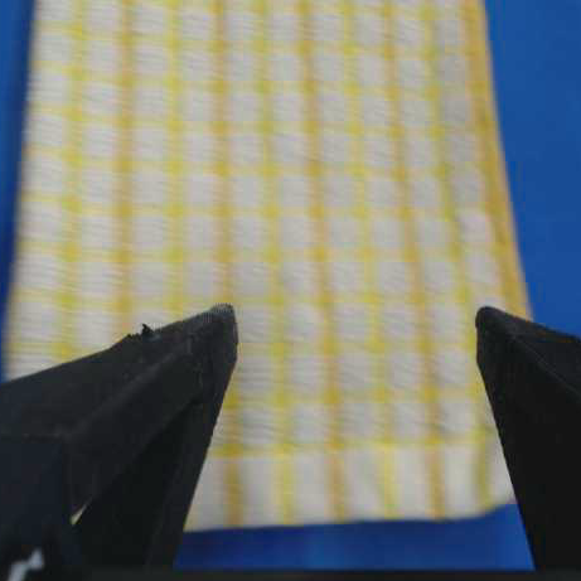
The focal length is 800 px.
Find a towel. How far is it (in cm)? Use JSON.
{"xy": [286, 160], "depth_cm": 23.1}
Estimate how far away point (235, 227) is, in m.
0.22
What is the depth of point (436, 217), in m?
0.23
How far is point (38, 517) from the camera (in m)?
0.09
